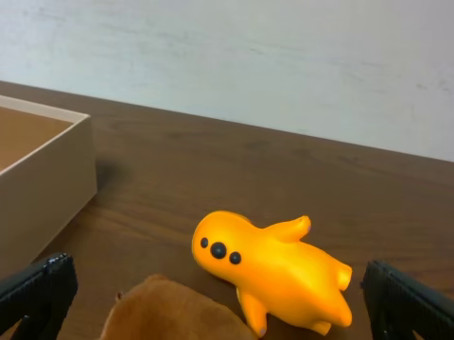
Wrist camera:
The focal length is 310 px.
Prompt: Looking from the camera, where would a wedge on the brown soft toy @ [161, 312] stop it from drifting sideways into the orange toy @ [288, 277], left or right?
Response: right

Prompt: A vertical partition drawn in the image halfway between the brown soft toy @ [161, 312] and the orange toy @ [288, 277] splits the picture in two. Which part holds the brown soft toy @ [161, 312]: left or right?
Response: left

